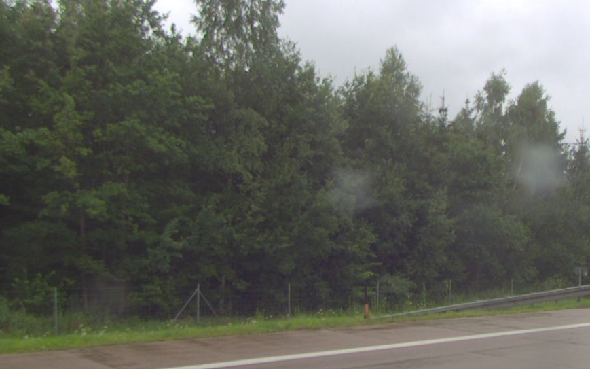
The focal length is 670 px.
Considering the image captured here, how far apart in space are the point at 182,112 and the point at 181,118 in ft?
3.81

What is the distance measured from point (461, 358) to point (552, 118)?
1807 inches

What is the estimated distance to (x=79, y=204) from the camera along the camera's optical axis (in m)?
27.6

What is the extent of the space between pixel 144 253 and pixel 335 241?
29.6ft

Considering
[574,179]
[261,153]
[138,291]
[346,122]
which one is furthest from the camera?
[574,179]

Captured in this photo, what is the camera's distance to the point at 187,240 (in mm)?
29065

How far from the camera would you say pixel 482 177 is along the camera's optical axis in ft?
128

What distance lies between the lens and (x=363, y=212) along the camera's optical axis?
33.6m

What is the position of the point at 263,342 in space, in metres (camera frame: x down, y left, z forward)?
(2.58, 0.55, 11.37)

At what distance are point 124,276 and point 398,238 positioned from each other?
1429cm

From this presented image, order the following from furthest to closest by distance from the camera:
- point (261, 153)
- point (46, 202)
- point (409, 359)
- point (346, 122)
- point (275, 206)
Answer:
point (346, 122)
point (261, 153)
point (275, 206)
point (46, 202)
point (409, 359)

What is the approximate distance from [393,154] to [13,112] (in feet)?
63.1

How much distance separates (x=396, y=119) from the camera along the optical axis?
133 feet

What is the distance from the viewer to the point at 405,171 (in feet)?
123

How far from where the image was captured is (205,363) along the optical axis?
9.16 m

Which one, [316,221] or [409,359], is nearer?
[409,359]

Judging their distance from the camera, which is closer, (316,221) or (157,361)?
(157,361)

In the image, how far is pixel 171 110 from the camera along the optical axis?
3081 cm

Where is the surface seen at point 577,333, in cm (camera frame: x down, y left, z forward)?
(276, -549, 1255)

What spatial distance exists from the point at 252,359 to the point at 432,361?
8.32 feet

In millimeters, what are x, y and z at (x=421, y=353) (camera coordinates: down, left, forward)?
(2463, -1920, 9990)

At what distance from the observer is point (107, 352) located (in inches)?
406

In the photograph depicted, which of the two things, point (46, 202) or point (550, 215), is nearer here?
point (46, 202)
